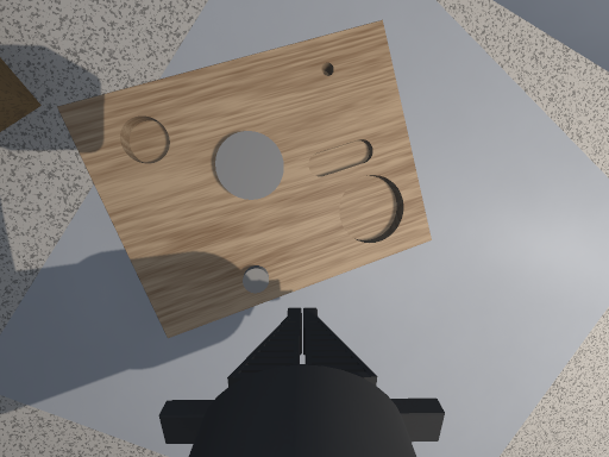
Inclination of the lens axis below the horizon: 77 degrees
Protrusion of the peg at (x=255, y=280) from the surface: 0.3 in
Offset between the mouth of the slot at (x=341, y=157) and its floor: 0.2 in
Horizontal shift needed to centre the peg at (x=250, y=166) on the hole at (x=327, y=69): 3.0 in
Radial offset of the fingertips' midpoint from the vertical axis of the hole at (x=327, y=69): 5.7 in
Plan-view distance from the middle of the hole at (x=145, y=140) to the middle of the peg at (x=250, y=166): 2.4 in
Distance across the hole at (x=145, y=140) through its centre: 1.0 in
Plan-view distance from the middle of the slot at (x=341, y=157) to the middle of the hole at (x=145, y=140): 4.6 in
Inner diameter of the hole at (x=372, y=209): 1.8 in
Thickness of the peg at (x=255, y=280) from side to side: 0.6 in
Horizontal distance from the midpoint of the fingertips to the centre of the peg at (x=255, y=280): 1.1 in
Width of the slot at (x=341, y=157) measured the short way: 0.6 in
